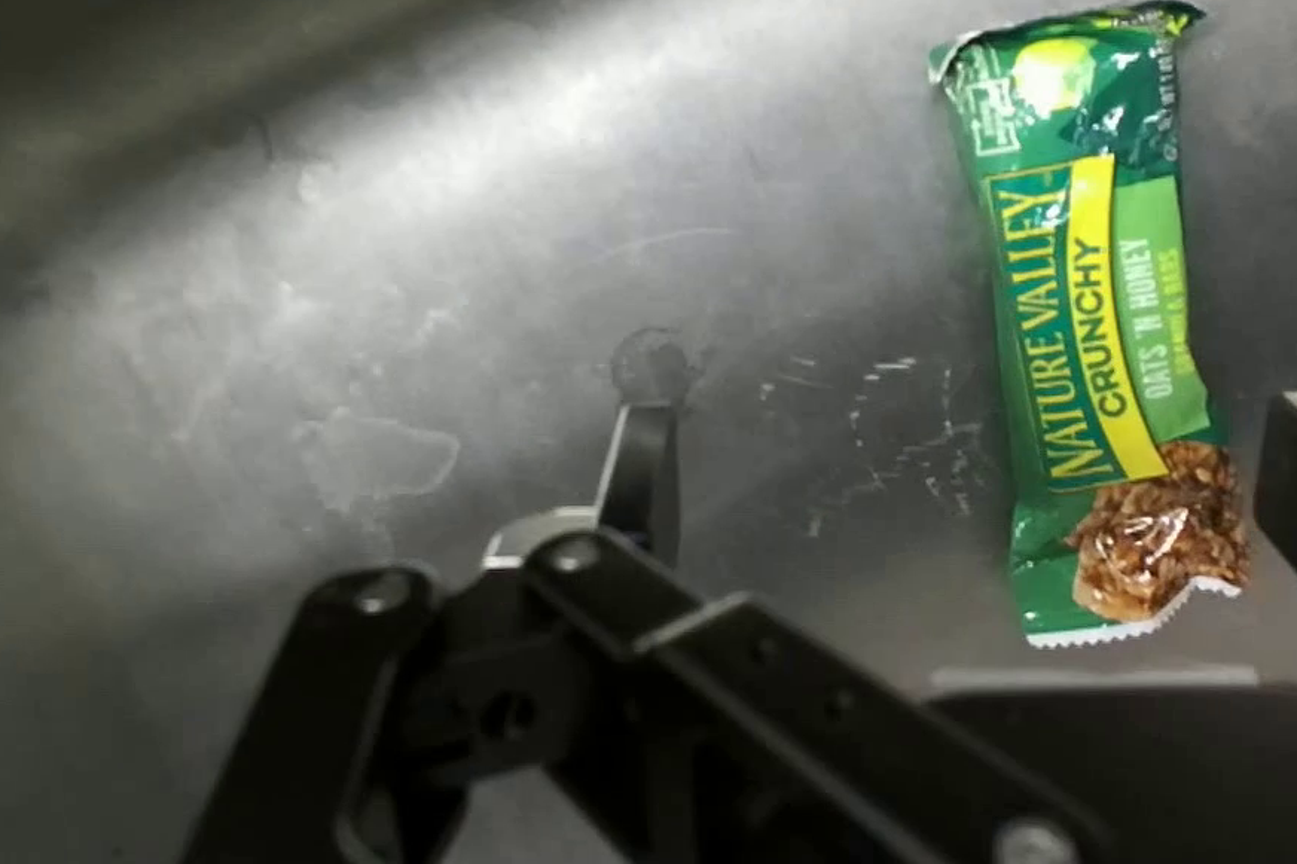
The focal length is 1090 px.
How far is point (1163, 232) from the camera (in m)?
0.208
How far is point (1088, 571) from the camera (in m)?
0.231
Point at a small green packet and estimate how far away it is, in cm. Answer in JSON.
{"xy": [1061, 81], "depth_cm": 20.6}
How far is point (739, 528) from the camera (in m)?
0.246
